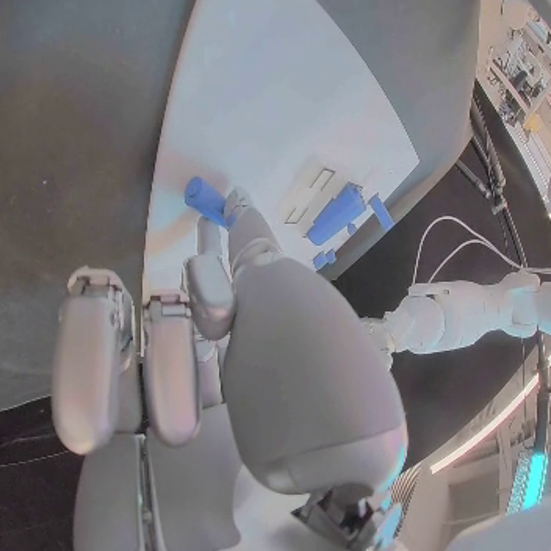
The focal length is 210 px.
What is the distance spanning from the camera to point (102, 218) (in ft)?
0.298

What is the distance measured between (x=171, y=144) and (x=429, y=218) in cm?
79.9

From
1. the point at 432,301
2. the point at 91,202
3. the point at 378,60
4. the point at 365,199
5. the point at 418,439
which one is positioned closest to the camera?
the point at 91,202

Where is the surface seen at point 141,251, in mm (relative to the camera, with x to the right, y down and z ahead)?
(-95, -14, 131)

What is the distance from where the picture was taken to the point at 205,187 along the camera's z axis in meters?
0.108

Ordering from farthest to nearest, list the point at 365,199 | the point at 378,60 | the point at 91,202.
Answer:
the point at 365,199
the point at 378,60
the point at 91,202

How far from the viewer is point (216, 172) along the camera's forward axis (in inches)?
4.49

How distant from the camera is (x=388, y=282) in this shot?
741mm

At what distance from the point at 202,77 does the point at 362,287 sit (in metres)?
0.839

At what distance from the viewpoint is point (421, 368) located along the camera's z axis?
2.563 feet

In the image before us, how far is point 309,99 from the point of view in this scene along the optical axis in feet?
0.350

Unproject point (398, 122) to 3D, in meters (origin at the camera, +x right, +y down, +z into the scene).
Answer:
(0.127, -0.122, 0.174)

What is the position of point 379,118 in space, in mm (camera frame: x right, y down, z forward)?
(93, -109, 154)

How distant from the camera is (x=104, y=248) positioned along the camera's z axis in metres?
0.105

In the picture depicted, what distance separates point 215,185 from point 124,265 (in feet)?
0.271

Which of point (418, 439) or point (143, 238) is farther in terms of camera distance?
point (418, 439)

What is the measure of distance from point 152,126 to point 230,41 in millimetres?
45

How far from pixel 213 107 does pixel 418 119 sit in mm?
238

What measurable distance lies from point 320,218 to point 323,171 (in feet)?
0.163

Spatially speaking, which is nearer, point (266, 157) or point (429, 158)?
point (266, 157)

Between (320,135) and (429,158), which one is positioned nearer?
(320,135)

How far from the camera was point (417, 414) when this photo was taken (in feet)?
2.600

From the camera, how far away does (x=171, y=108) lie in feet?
0.233
